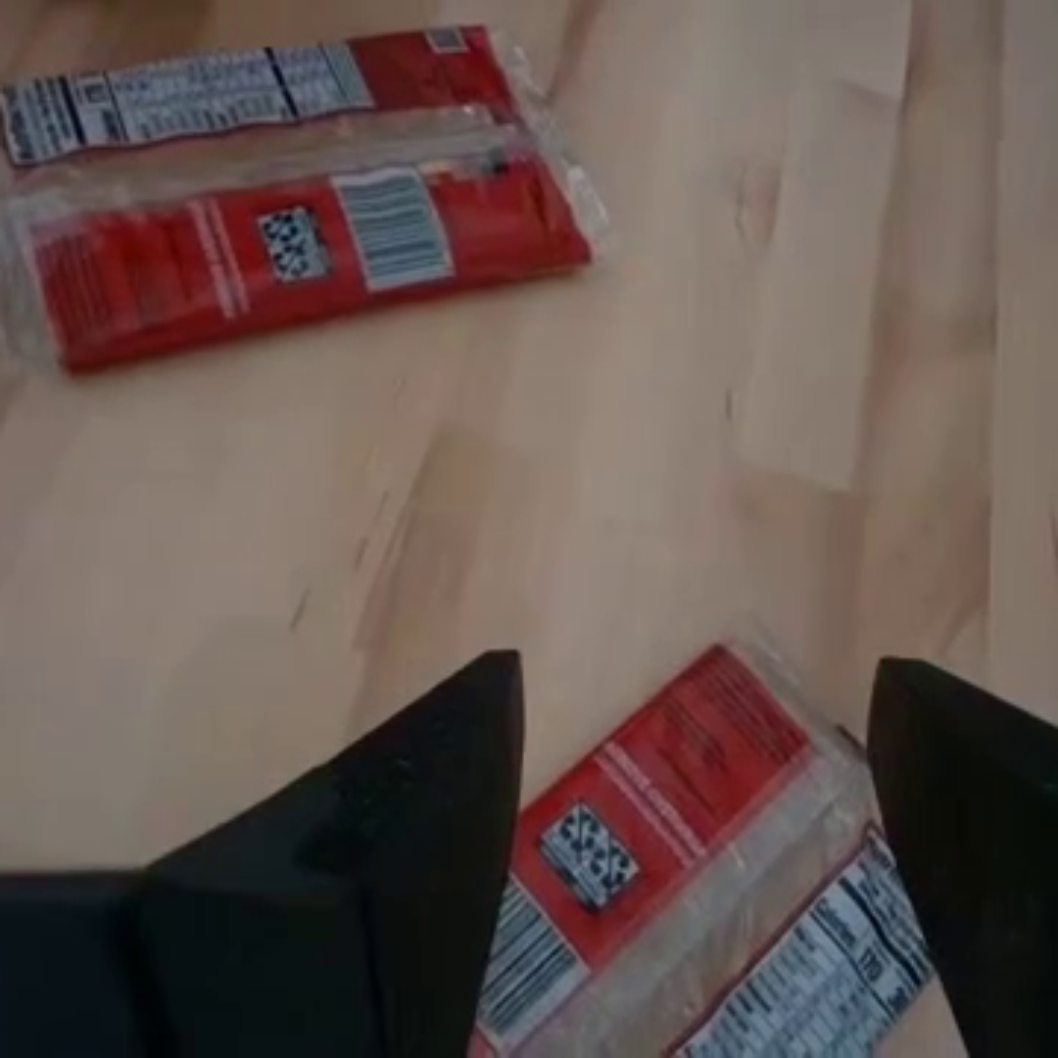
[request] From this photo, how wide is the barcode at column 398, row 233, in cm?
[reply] around 2.7 cm
